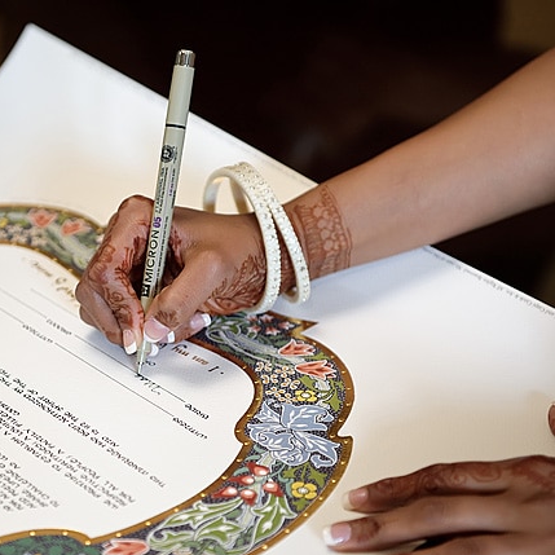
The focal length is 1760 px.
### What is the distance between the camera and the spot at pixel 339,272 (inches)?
The camera is 31.6 in from the spot at pixel 339,272.

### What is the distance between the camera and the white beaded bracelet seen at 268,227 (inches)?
The camera is 30.3 in from the white beaded bracelet seen at 268,227.

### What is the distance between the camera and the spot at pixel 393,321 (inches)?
The camera is 30.5 in from the spot at pixel 393,321.

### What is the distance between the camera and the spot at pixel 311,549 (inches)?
The camera is 26.1 in from the spot at pixel 311,549.

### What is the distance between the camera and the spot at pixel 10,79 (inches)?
The camera is 36.5 in from the spot at pixel 10,79.

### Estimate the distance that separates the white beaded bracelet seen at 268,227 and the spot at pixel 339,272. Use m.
About 0.051 m apart.

